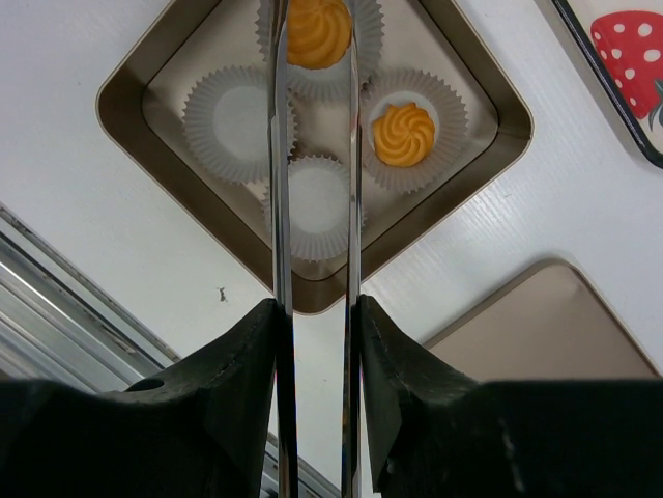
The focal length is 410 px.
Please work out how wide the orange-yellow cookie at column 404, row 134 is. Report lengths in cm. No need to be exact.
Somewhere near 4 cm.
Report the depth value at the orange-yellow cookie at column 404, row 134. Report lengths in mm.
It's about 264 mm away.
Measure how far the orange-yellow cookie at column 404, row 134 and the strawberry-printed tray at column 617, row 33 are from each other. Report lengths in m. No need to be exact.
It's about 0.14 m.
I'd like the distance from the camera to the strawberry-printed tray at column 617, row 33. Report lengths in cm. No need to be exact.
Maybe 25 cm.
